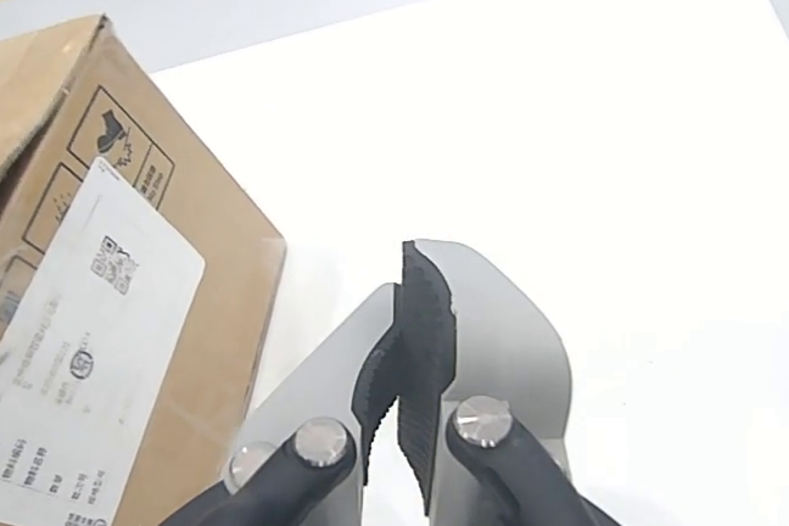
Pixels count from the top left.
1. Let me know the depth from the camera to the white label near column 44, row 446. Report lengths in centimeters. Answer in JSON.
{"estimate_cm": 20.2}
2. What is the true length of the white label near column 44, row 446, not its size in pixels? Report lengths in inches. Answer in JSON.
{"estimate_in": 5.1}
